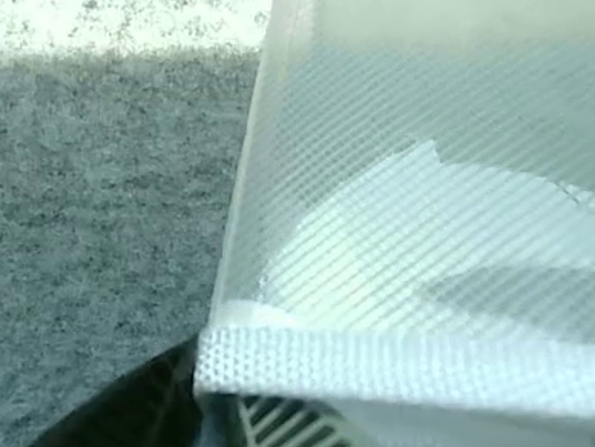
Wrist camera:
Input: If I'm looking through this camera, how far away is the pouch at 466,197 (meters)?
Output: about 0.151 meters
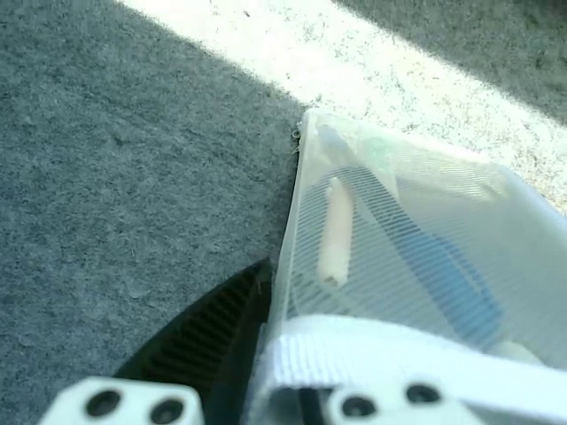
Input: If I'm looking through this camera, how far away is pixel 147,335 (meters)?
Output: about 0.238 meters
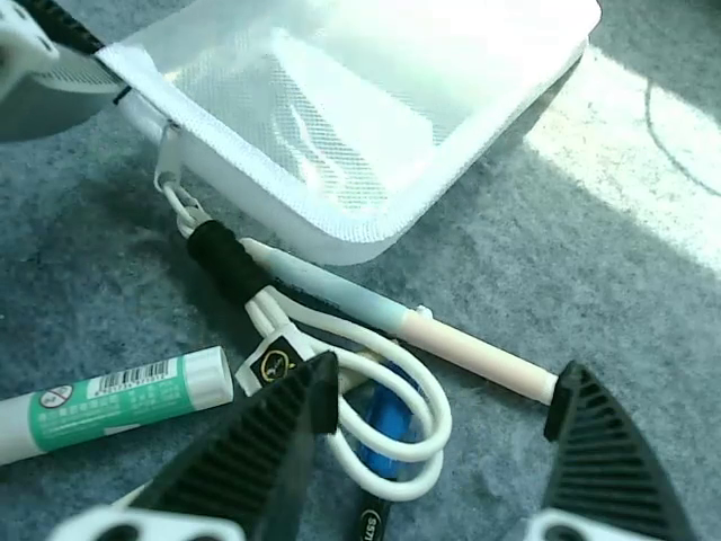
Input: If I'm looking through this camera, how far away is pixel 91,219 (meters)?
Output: about 0.201 meters
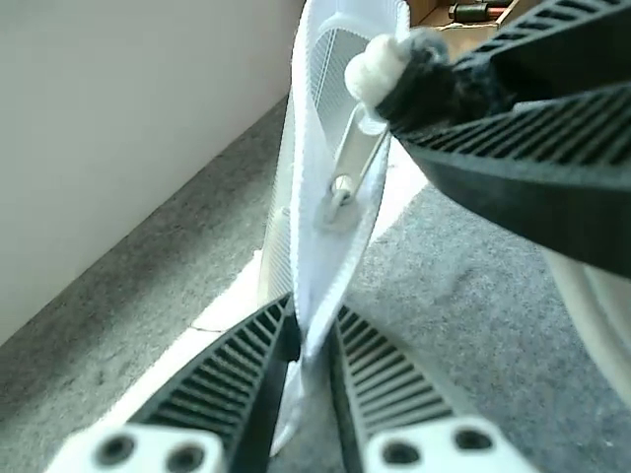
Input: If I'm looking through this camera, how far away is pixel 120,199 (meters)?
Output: about 0.444 meters
